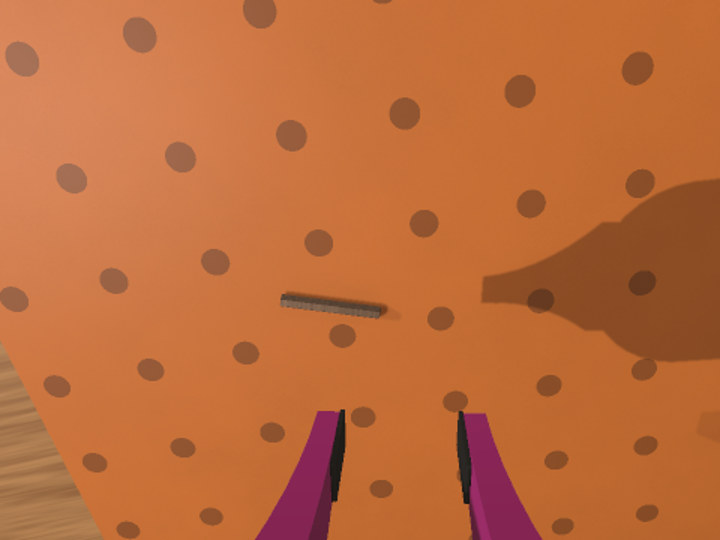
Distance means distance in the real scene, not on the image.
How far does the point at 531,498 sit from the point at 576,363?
0.071 meters

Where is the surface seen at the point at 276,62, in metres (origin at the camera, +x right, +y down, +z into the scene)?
(-0.027, -0.067, 0.177)

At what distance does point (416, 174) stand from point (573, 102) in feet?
0.191

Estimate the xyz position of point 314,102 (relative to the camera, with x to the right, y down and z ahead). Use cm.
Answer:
(-1.5, -5.6, 18.1)

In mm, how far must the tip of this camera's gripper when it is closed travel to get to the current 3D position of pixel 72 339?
147

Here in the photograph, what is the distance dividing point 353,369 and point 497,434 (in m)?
0.069

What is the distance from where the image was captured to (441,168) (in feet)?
0.611

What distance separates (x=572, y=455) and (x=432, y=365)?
0.078m

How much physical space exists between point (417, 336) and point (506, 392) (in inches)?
1.79

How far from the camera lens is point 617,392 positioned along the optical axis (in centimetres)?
21.6

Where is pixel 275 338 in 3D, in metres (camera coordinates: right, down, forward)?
(-0.033, 0.027, 0.214)

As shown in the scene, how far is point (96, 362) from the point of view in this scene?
8.70 inches

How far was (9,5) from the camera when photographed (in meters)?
0.175

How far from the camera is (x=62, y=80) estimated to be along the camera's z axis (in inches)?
7.18

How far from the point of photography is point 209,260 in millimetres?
203

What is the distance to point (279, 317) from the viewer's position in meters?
0.210

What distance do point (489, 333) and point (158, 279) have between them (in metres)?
0.128

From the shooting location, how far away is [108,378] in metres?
0.224

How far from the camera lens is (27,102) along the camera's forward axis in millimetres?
186
